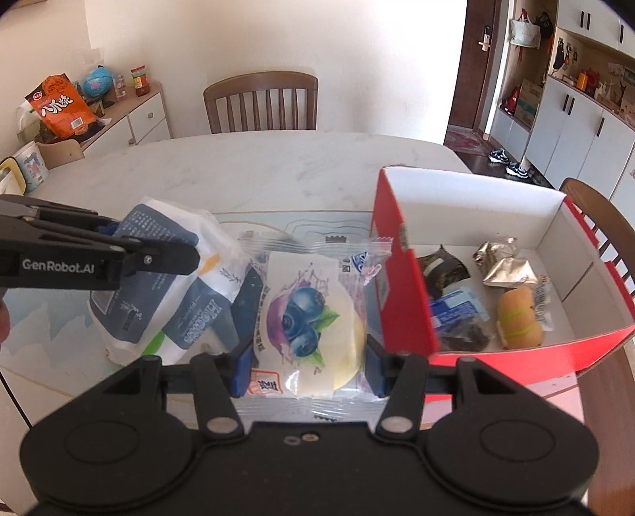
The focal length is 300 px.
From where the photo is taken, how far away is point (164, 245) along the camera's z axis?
0.479ft

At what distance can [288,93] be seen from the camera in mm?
1050

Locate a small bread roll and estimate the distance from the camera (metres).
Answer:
[520, 318], 0.234 metres

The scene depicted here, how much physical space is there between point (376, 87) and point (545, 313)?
1.134 m

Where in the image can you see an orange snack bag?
(62, 109)

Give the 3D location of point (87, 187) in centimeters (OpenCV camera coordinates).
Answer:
(-50.1, -18.8, 50.0)

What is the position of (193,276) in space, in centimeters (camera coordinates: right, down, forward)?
(-7.3, 0.3, 17.1)

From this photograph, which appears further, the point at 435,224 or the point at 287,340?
the point at 435,224

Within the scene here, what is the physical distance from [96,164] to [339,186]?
2.039 ft

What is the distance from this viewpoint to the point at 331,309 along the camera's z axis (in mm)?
122

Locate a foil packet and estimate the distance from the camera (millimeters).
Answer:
(504, 262), 285 millimeters

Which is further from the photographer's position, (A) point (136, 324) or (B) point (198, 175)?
(B) point (198, 175)

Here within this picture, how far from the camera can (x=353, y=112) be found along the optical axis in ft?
3.752

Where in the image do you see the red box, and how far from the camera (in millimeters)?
(401, 286), 228 millimeters

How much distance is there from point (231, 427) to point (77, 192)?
701 mm

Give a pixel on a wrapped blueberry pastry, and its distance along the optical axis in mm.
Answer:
[310, 322], 121 mm

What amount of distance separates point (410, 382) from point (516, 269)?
11.64 inches

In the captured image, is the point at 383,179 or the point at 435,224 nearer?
the point at 383,179

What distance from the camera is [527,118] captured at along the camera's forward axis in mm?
1765

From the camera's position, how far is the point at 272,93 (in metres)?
1.048

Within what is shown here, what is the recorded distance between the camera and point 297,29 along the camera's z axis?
33.81 inches

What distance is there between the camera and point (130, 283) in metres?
0.152
